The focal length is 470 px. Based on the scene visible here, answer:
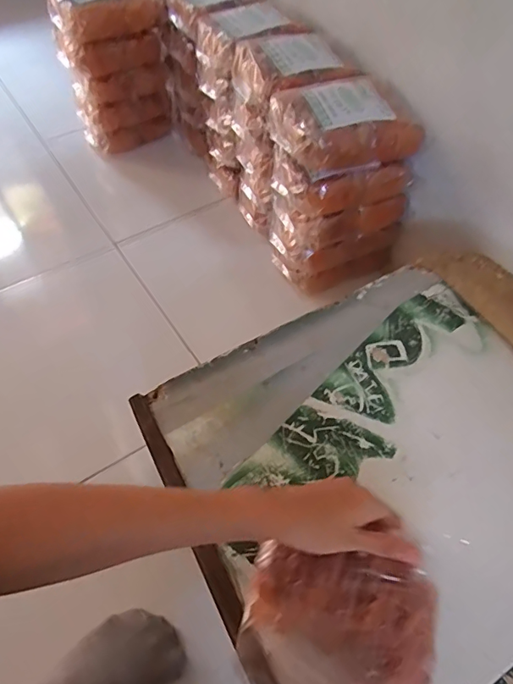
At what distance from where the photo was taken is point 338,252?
0.746m

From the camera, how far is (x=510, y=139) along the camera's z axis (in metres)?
0.526

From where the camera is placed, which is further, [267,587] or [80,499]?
[267,587]

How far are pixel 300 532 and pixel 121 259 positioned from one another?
2.258 ft

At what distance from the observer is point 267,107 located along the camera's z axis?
2.184 feet

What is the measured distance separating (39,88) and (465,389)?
1.421m

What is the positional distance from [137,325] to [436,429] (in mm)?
635

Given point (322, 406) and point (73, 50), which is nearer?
point (322, 406)

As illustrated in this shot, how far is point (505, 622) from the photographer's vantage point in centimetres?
38.4

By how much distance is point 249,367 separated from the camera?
0.526 m

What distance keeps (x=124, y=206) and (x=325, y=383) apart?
76.0 centimetres

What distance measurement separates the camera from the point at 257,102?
27.17 inches

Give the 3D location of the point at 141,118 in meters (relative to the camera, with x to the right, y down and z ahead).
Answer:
(-0.250, -0.487, 1.024)

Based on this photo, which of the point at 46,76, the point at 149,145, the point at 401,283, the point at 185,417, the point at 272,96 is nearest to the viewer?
the point at 185,417

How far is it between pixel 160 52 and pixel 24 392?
0.726m

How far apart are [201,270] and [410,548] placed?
0.692 metres

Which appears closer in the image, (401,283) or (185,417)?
(185,417)

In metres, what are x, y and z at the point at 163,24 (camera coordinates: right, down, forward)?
(-0.180, -0.617, 0.913)

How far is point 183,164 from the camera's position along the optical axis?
106.9cm

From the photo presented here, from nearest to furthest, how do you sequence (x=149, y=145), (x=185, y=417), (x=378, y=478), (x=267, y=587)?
(x=267, y=587)
(x=378, y=478)
(x=185, y=417)
(x=149, y=145)

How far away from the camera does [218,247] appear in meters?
0.928

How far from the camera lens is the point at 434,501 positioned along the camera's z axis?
440 millimetres

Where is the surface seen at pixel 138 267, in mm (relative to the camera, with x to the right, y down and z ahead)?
(-231, -147, 921)
